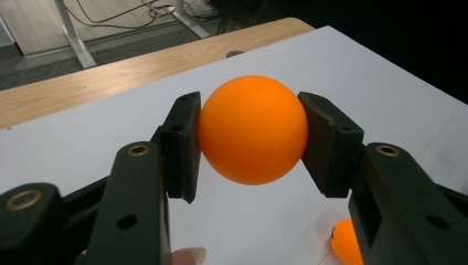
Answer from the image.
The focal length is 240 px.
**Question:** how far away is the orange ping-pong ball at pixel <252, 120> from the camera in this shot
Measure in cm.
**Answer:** The camera is 9 cm from the orange ping-pong ball at pixel <252, 120>.

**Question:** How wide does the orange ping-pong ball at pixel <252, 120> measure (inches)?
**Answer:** Close to 2 in.

